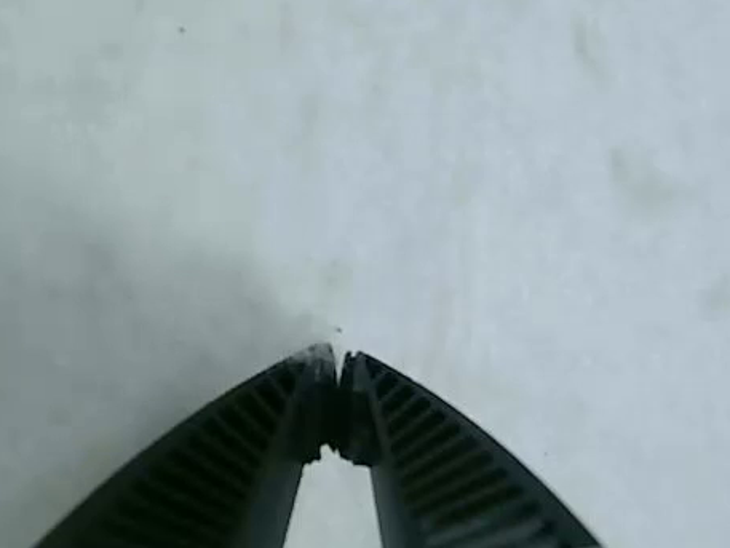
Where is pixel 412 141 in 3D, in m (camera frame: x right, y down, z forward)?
(0.010, -0.027, 0.146)

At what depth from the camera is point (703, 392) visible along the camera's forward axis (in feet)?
0.556

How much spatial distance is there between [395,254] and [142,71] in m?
0.059

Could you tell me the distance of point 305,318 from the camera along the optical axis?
13.9 centimetres

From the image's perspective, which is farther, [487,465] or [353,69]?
[353,69]

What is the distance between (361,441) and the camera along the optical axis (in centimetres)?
11.4

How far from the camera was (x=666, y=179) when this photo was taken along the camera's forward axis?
0.543ft

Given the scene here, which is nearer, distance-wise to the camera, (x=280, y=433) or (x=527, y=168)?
(x=280, y=433)

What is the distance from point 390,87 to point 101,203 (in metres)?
0.060

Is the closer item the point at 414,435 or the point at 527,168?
the point at 414,435

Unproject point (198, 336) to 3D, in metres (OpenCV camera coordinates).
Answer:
(-0.030, 0.011, 0.132)

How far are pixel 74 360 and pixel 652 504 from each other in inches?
5.02

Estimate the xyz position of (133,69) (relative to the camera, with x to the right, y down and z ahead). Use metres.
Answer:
(-0.041, -0.036, 0.128)

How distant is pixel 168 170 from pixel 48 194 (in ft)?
0.067

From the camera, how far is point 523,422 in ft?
0.505

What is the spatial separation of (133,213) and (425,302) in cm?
5.9

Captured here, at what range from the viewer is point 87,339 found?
0.126m

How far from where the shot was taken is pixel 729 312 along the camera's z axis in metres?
0.172

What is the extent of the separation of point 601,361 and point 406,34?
0.271 feet

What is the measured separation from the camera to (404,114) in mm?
145

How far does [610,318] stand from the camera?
0.161 meters
